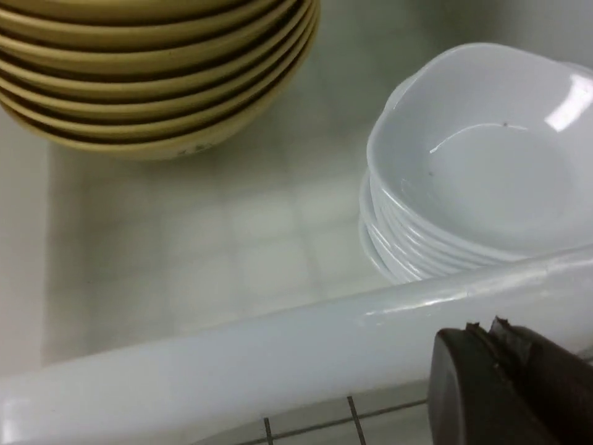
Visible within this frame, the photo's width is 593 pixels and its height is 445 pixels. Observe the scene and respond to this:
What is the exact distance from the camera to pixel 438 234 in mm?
255

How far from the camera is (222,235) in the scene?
0.369 metres

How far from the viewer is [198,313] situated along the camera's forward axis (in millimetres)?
339

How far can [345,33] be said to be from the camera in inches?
18.22

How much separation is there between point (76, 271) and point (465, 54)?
270mm

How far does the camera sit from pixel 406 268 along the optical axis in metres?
0.286

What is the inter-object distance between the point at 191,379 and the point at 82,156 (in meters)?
0.285

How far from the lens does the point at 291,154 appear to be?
0.401 meters

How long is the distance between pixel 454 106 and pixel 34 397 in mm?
246

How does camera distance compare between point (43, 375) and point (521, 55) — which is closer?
point (43, 375)

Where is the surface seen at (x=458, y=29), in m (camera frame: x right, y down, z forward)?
(0.128, -0.154, 0.455)

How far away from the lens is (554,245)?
0.850 feet

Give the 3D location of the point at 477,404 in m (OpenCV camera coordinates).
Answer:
(0.029, 0.029, 0.089)

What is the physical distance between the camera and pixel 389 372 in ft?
0.573

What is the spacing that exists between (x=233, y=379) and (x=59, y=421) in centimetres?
5.6

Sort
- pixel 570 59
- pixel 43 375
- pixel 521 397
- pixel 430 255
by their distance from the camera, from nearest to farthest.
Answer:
1. pixel 521 397
2. pixel 43 375
3. pixel 430 255
4. pixel 570 59

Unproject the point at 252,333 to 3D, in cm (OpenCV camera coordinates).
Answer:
(-1.4, 3.6, 18.1)

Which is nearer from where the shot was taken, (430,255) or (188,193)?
(430,255)

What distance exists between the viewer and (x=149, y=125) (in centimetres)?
29.6

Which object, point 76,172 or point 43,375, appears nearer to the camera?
point 43,375

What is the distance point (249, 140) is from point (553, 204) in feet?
0.695

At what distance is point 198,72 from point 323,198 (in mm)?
134

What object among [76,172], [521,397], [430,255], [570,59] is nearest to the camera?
[521,397]
